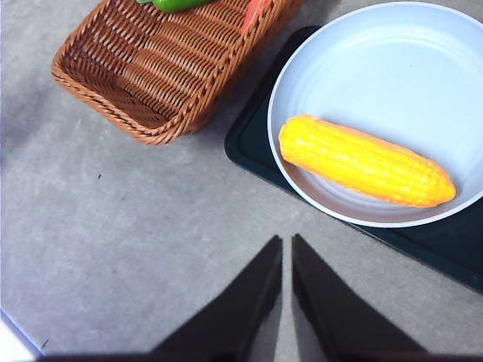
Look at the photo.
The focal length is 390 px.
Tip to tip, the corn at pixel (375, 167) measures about 134 millimetres.
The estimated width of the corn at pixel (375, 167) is 42 millimetres.
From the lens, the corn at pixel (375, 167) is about 278 millimetres away.
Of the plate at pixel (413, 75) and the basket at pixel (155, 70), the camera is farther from the basket.
